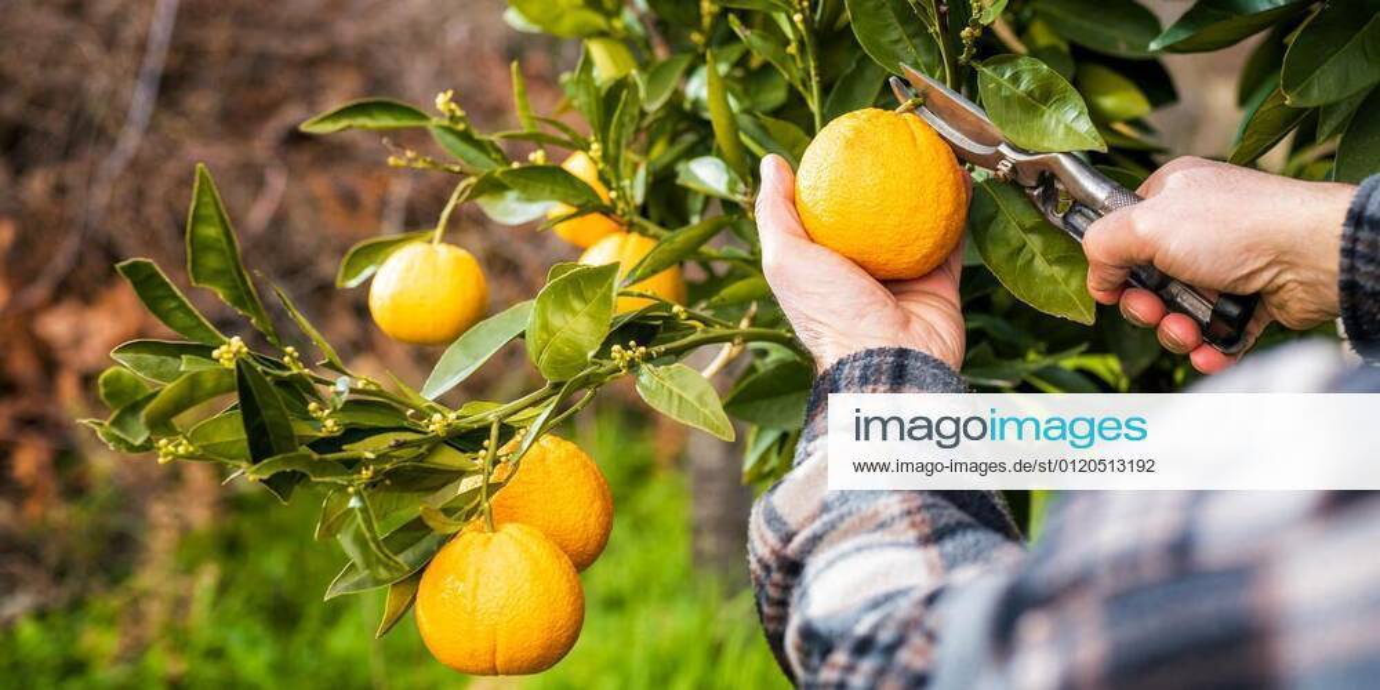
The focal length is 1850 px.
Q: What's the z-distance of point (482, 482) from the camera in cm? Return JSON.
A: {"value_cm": 83.7}
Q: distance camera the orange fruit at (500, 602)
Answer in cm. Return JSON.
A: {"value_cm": 80.2}
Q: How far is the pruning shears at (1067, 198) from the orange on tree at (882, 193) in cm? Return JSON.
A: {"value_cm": 9.3}
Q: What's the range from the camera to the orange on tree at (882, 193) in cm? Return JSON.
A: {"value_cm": 82.6}
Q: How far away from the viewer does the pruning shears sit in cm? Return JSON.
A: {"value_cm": 85.6}
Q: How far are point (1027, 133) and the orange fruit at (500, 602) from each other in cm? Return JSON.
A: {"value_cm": 31.3}
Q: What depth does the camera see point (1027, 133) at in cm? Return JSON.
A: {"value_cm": 83.3}
